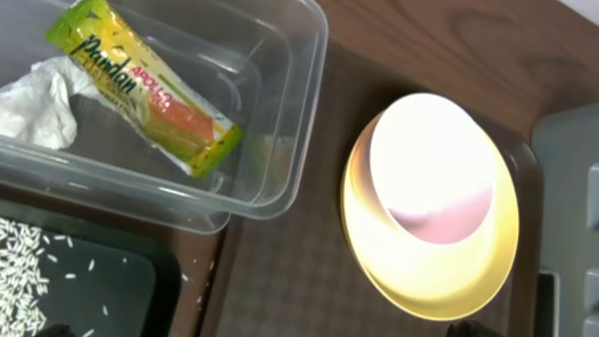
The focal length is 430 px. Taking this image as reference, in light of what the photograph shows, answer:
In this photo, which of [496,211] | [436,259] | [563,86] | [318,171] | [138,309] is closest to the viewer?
[138,309]

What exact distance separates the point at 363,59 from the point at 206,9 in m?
0.17

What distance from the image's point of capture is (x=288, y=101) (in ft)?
0.86

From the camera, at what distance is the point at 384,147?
1.267ft

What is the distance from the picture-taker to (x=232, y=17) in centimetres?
27.7

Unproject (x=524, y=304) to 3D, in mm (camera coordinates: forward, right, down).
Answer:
(413, 209, 127)

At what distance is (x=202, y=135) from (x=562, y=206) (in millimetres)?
344

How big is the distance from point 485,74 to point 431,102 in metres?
0.15

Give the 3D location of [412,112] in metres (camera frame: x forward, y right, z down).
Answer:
(0.370, 0.093, -0.046)

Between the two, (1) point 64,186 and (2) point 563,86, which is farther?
(2) point 563,86

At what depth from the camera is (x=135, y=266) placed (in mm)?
278

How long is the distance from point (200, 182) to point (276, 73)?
0.09 meters

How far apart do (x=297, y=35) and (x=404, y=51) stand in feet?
0.61

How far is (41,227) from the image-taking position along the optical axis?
25.7 centimetres

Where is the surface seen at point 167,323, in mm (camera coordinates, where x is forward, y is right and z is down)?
(275, -88, 103)

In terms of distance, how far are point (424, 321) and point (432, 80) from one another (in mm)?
225

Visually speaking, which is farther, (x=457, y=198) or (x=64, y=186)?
(x=457, y=198)

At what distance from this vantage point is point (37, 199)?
0.26m

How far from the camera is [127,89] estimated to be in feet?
0.92

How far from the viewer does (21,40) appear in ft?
0.90

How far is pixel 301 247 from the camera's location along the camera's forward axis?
1.095 feet

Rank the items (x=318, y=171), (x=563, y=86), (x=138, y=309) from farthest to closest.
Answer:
(x=563, y=86) → (x=318, y=171) → (x=138, y=309)

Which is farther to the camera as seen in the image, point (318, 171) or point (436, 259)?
point (436, 259)
